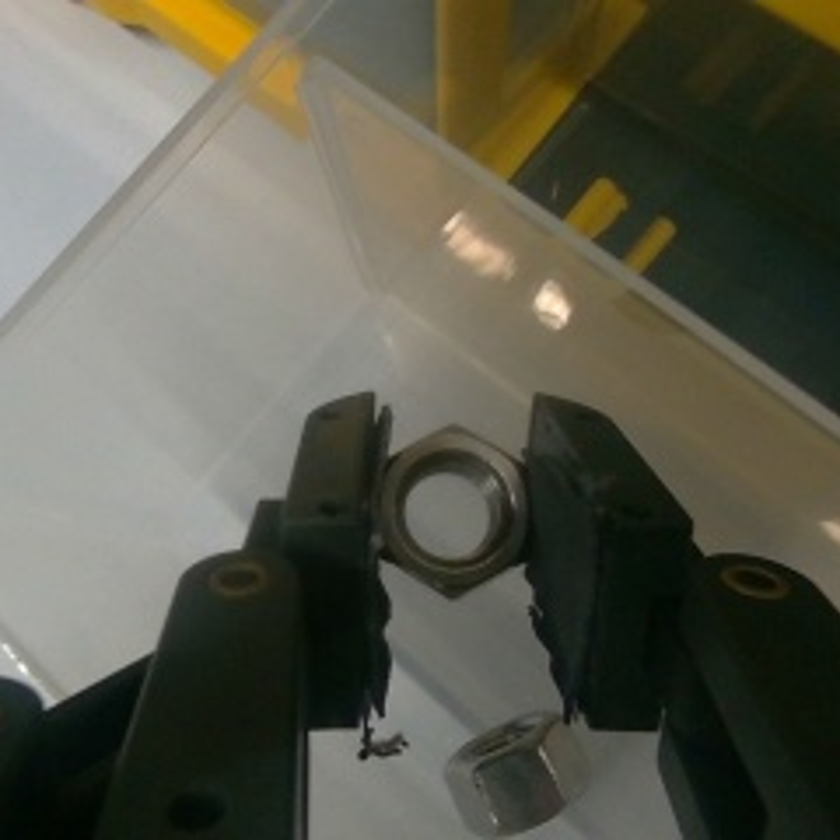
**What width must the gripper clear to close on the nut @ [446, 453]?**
About 1.8 centimeters, judging by the image.

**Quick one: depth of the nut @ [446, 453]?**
The depth is 8.9 centimeters.

